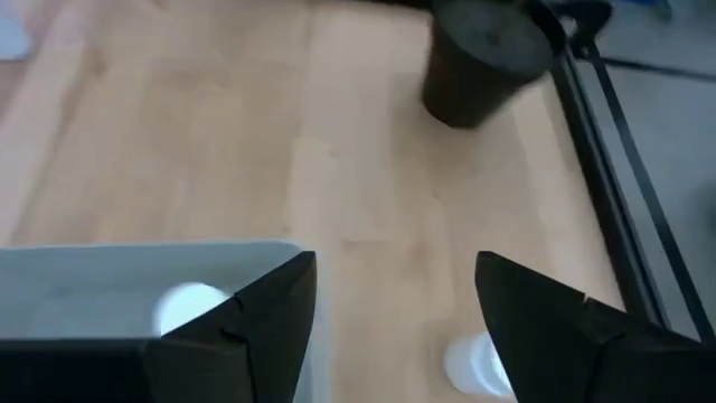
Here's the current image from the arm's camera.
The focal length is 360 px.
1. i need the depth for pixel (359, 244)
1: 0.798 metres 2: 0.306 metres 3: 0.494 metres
2: 0.306 metres
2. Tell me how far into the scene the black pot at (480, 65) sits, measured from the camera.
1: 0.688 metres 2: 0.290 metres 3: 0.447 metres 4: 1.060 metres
2: 0.290 metres
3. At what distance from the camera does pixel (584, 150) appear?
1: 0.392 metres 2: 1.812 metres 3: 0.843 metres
1: 0.392 metres
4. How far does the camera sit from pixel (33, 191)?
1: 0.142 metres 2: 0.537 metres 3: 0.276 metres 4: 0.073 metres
3: 0.276 metres
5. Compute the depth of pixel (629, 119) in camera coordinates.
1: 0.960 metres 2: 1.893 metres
2: 1.893 metres
